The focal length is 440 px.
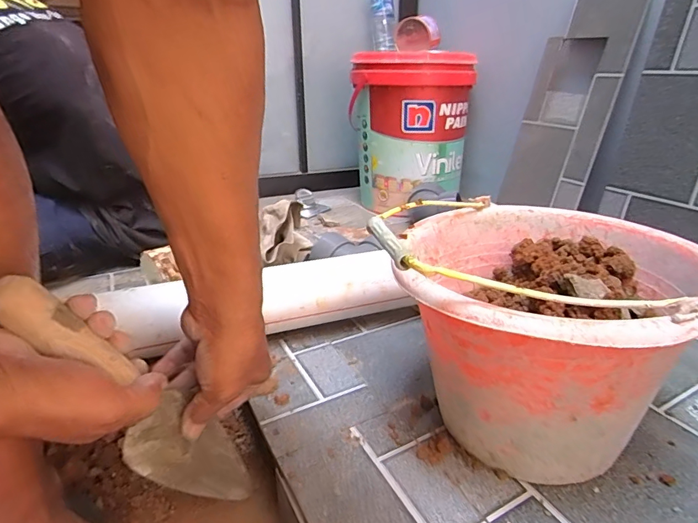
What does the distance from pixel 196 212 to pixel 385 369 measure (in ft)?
1.05

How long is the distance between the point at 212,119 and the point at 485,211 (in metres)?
0.32

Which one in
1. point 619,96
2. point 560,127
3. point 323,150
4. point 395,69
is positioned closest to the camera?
point 619,96

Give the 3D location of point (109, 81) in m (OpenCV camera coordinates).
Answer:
(-0.151, -0.115, 0.297)

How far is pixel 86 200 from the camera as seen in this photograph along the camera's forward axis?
791 millimetres

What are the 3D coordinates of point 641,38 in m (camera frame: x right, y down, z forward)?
(0.505, -0.385, 0.725)

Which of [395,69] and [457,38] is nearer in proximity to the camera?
[395,69]

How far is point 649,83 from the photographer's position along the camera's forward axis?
0.72 meters

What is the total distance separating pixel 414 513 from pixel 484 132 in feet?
3.12

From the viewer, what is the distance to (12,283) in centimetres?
31.3

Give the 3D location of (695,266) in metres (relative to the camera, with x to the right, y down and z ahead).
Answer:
(0.324, 0.004, 0.390)

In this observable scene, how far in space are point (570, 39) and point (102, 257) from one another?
0.97 m

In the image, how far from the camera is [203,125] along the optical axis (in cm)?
29.3

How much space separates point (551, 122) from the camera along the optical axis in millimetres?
886

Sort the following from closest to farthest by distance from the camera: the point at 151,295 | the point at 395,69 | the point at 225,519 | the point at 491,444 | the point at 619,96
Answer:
the point at 491,444 < the point at 225,519 < the point at 151,295 < the point at 619,96 < the point at 395,69

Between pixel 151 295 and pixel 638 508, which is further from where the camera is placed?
pixel 151 295

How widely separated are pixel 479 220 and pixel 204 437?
0.37 m

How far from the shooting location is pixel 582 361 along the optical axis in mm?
303

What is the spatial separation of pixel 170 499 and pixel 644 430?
0.51 m

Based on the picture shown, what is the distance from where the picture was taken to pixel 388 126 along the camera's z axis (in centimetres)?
102.4

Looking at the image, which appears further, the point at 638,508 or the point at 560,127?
the point at 560,127

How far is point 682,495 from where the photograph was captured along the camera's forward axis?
373 mm

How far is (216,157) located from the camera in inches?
12.09
